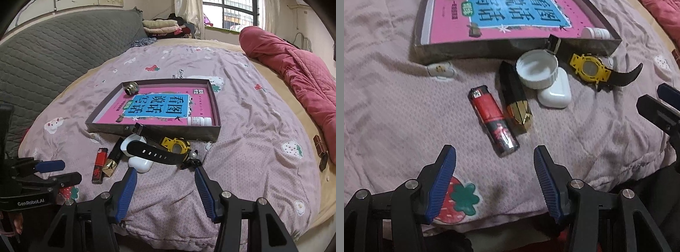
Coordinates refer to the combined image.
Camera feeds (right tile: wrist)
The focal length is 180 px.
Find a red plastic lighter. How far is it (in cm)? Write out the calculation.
Position in the image: (493, 120)
Endpoints: (475, 87), (510, 153)
Span in the image = √((510 - 475)² + (153 - 87)²) = 75 px
Real span ≈ 8.0 cm
Depth = focal length · real span / span in the image = 180 · 8.0 / 75 = 19.2 cm
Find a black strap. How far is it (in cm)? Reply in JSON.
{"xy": [589, 70], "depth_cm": 22.7}
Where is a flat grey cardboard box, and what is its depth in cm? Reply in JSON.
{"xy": [488, 50], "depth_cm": 20.6}
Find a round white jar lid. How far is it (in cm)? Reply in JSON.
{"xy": [537, 72], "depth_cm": 20.7}
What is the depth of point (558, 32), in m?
0.256
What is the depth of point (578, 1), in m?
0.310
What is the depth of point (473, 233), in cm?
47.5
